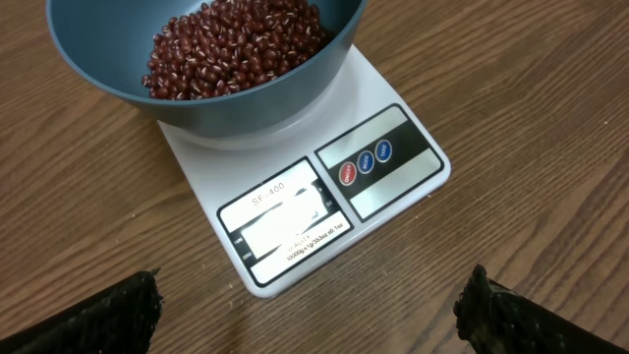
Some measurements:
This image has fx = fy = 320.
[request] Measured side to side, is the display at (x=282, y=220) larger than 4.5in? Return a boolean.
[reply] false
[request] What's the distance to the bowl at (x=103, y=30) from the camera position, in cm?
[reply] around 18.7cm
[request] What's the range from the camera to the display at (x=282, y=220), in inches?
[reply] around 7.8in
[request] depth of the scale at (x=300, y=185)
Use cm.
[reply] around 20.4cm
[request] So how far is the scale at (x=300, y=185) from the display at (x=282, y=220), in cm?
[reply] around 2.5cm
